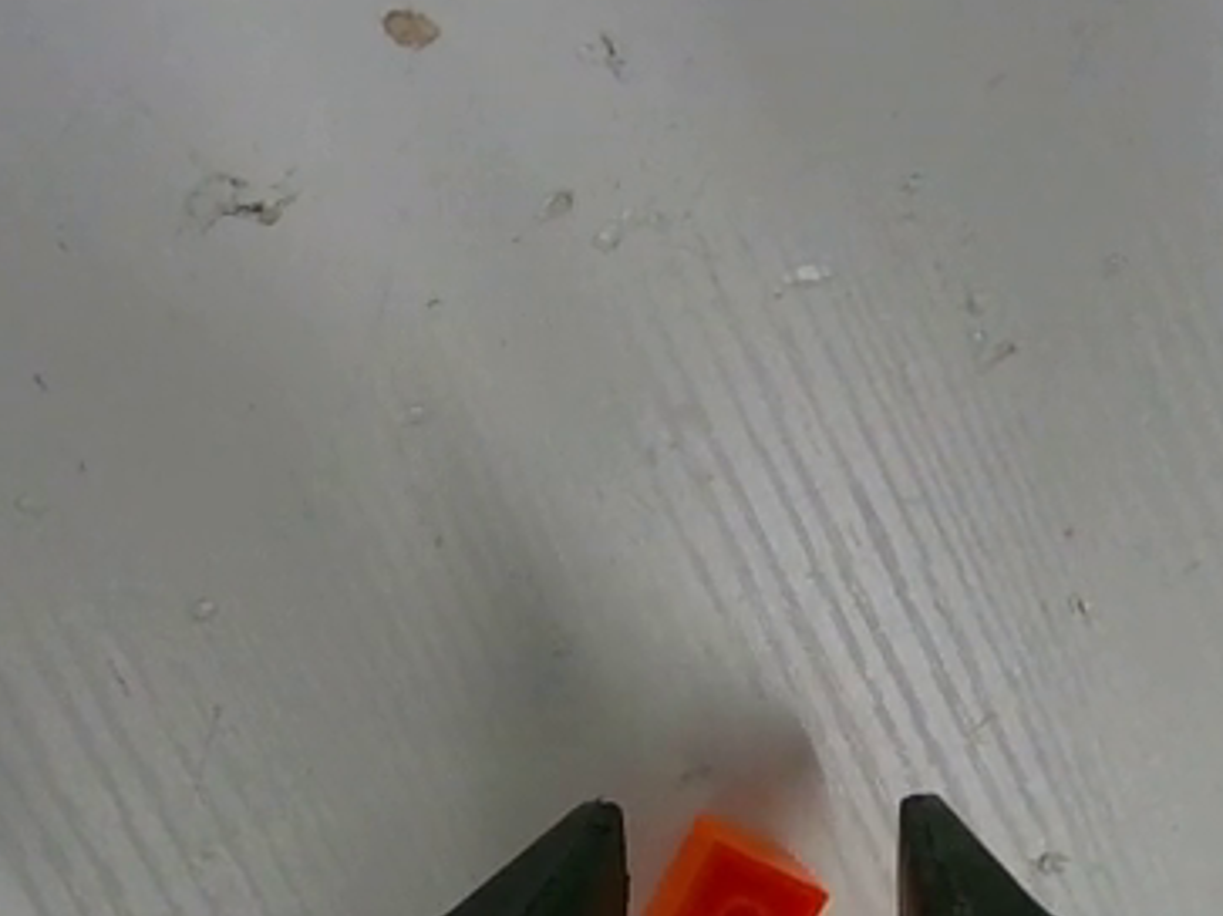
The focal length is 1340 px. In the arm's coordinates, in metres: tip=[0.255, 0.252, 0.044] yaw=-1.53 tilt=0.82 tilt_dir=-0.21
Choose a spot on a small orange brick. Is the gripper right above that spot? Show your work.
Small orange brick: at (729, 914)
Spot straight below the gripper: (732, 799)
Error right in the image ~ -0.005 m
Error up in the image ~ -0.009 m
Image right, in the arm's axes = (cos(yaw), sin(yaw)) = (cos(-1.53), sin(-1.53)) = (0.041, -0.999)
Image up, in the arm's axes = (-sin(yaw), cos(yaw)) = (0.999, 0.041)
Move = error right * image right + error up * image up = -0.005 * (0.041, -0.999) + (-0.009) * (0.999, 0.041) = (-0.009, 0.005) m
Target = tip + move = (0.255, 0.252) + (-0.009, 0.005) = (0.246, 0.257) m
Distance to move = sqrt((-0.009)**2 + 0.005**2) = 0.010 m
Lined up (within 0.02 m)? 0.010 < 0.02, so yes
